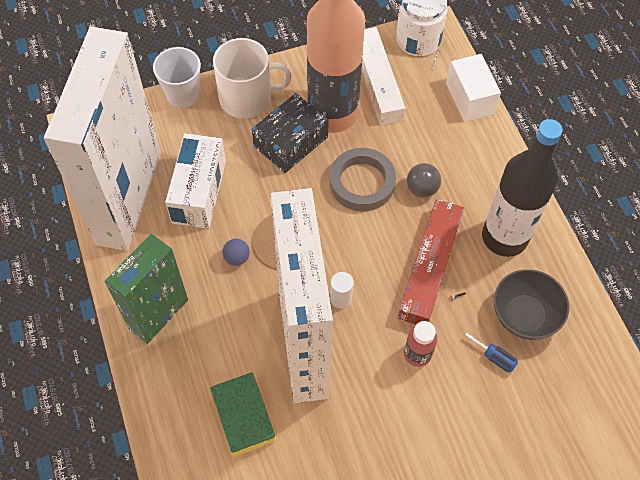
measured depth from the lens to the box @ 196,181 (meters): 1.36
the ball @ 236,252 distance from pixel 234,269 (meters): 0.04
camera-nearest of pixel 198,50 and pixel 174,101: pixel 174,101
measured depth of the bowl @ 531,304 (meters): 1.34
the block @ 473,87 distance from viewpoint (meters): 1.46
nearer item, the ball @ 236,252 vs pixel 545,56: ball @ 236,252
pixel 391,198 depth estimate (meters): 1.43
